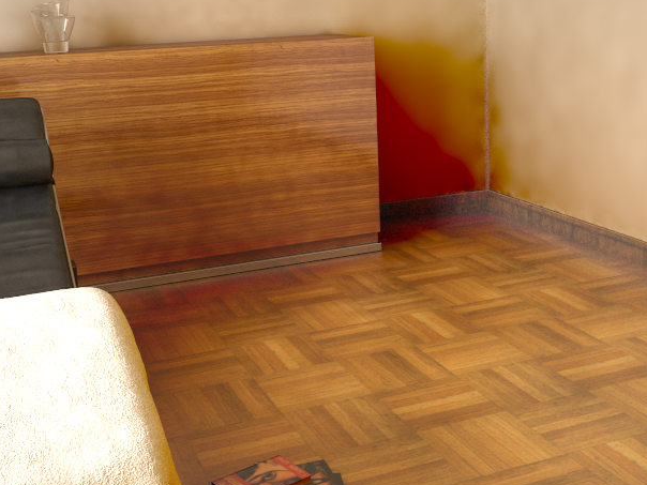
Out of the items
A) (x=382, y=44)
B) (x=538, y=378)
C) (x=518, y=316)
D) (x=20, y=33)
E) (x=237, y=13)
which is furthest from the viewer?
(x=382, y=44)

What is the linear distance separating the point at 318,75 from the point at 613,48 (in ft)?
3.79

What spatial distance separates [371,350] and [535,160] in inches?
65.7

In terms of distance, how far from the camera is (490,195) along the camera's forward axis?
4.61 m

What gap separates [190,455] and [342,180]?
1734 millimetres

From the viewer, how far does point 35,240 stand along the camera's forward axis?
259 centimetres

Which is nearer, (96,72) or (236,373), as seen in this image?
(236,373)

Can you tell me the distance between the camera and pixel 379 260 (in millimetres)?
3856

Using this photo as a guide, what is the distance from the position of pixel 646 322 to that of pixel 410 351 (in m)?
0.79

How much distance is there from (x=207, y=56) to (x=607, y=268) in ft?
5.66

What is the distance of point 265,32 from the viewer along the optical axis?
13.2 ft

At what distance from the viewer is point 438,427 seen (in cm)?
241

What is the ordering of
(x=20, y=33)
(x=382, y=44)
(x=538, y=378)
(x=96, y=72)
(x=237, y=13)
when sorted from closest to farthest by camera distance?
(x=538, y=378) < (x=96, y=72) < (x=20, y=33) < (x=237, y=13) < (x=382, y=44)

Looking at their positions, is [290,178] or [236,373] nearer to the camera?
[236,373]

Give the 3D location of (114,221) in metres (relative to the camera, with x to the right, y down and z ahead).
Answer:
(-0.78, -0.08, 3.54)

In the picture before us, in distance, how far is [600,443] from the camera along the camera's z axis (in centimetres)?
229

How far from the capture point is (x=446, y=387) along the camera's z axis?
264cm

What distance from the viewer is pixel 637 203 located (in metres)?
3.60

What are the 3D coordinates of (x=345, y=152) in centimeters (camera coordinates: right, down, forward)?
(9, -37, 382)

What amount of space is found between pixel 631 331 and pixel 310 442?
1.18 m

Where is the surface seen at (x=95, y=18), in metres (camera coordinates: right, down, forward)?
(-0.91, -0.90, 3.77)

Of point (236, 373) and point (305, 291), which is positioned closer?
point (236, 373)

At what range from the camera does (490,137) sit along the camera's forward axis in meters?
4.54
